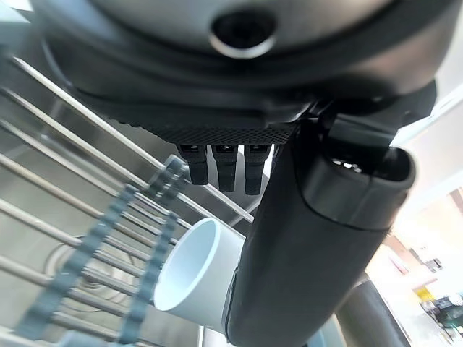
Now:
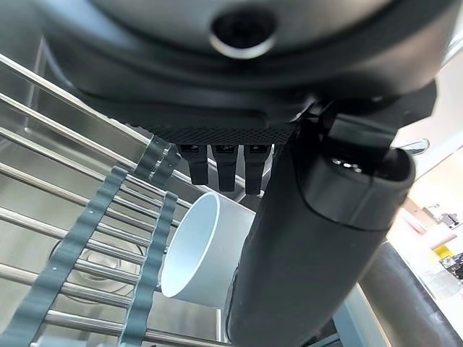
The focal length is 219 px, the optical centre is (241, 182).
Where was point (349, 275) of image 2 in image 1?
on the gripper
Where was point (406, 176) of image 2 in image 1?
on the gripper
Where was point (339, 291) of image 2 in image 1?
on the gripper
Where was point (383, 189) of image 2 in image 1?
on the gripper
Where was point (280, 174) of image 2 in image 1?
on the gripper
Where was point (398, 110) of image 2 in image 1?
on the gripper
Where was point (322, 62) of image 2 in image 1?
on the gripper
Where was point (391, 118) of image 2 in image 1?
on the gripper
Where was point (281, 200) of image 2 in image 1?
on the gripper
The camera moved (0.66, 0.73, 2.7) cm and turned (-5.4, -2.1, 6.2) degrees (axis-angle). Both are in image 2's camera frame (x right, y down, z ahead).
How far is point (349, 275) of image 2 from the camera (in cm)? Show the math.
Match in image 1: it moves with the camera, so can't triangulate
Depth by eye ≈ 6.6 cm
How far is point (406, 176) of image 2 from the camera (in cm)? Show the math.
Match in image 1: it moves with the camera, so can't triangulate
Depth by eye ≈ 5.5 cm
